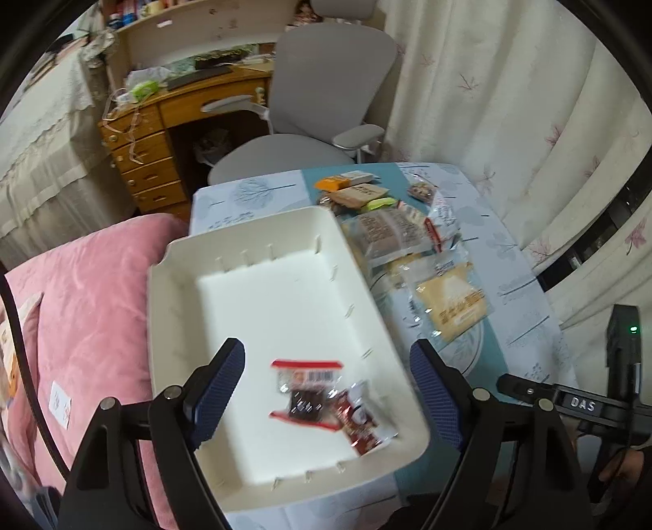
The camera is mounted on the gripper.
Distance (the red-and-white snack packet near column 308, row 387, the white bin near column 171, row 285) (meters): 0.233
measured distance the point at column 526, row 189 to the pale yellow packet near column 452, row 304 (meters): 0.334
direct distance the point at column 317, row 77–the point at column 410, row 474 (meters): 1.064
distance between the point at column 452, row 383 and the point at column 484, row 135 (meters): 0.644
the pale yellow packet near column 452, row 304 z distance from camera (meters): 0.329
